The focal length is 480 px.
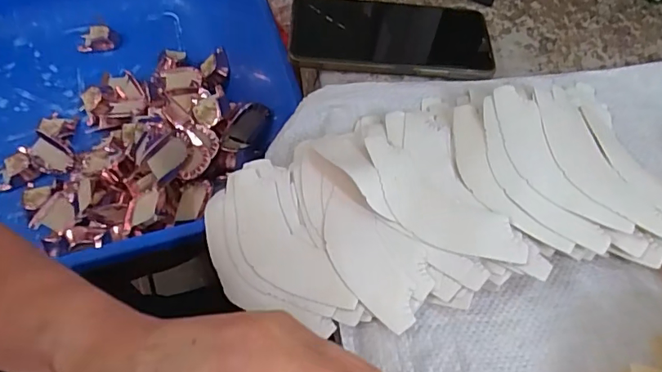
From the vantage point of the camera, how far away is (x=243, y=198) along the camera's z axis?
31.9 centimetres

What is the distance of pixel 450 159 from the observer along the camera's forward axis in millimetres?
307

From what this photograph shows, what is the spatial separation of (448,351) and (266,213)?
0.14 metres

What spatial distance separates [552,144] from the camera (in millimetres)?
298

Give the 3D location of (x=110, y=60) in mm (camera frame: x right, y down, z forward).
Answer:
(-319, -183, 716)

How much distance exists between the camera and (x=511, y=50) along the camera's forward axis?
398 millimetres

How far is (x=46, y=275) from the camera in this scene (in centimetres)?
22.6

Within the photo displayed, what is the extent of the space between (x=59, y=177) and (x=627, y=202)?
1.988ft

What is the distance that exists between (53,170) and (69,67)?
0.645 feet

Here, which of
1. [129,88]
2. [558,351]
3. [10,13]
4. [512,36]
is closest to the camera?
[558,351]

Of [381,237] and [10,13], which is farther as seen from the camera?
[10,13]

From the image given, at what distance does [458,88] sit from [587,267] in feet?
0.52

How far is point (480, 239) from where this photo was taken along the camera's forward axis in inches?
10.73

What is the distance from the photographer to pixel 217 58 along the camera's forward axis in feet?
2.13

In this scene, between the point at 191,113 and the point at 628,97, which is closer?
the point at 628,97

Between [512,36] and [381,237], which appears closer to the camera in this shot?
[381,237]

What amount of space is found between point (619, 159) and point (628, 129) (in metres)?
0.06

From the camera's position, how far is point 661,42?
41.2 centimetres

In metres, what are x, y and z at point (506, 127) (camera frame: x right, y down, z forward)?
(0.114, -0.038, 0.303)

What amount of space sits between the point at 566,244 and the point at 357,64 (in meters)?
0.20

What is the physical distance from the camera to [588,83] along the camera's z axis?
14.60 inches

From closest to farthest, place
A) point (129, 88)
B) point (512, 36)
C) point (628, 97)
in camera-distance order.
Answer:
1. point (628, 97)
2. point (512, 36)
3. point (129, 88)

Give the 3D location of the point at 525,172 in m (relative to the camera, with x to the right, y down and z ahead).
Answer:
(0.121, -0.008, 0.289)
